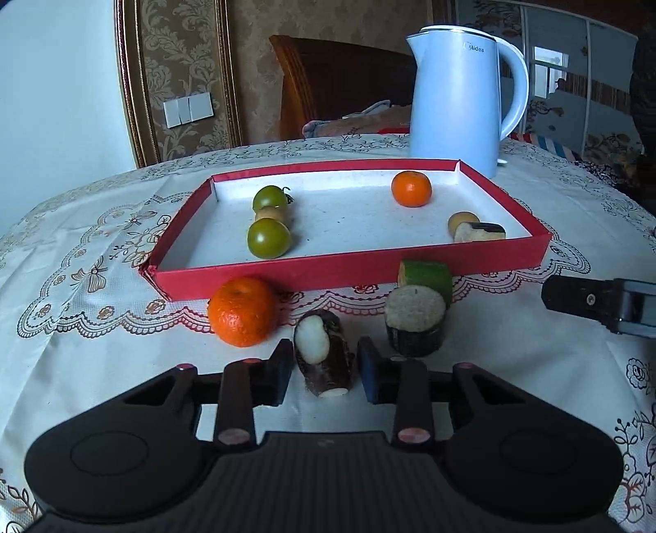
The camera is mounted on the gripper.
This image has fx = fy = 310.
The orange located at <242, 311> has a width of 0.04 metres.
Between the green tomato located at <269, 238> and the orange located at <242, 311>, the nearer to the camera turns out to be the orange.
